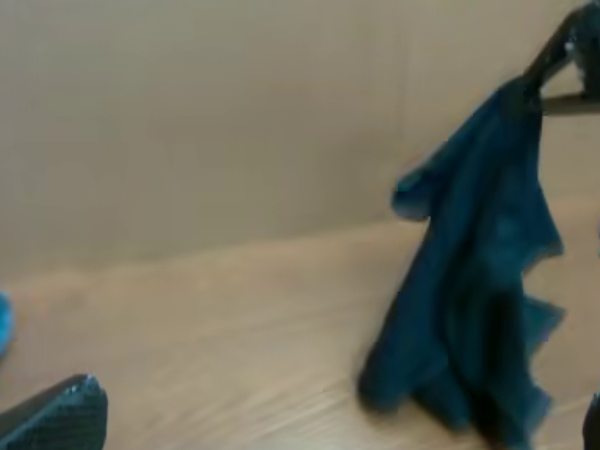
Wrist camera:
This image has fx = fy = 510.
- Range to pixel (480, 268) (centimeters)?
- about 42.4 centimeters
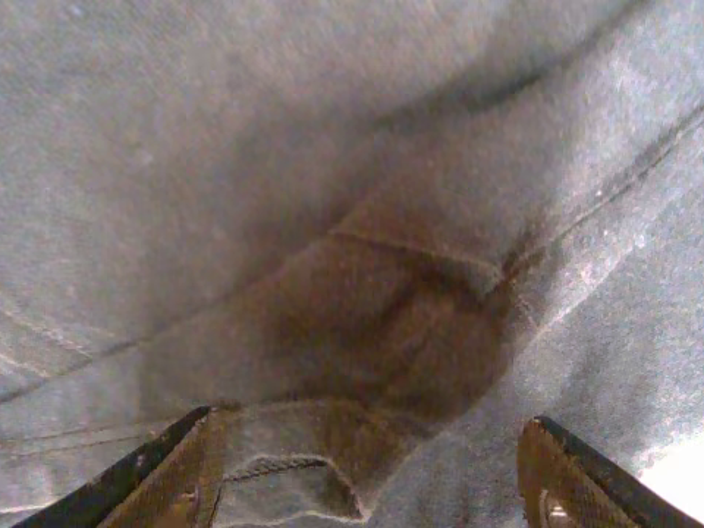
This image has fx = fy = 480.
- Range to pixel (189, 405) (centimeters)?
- about 13.3 centimeters
